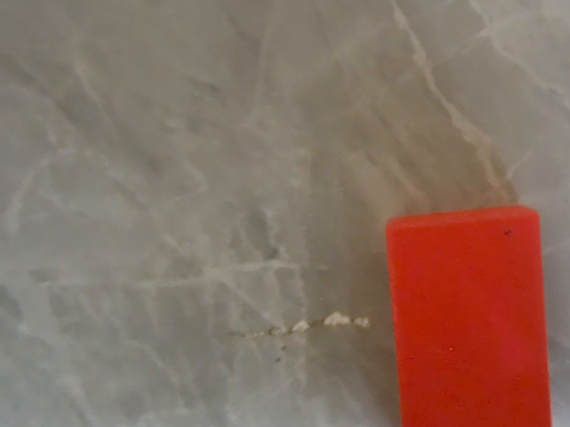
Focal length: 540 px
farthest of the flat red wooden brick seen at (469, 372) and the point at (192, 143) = The point at (192, 143)
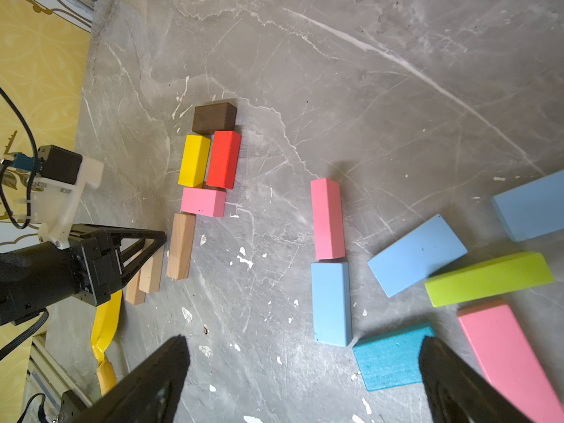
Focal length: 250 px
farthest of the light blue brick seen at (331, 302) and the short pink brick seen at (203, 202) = The short pink brick
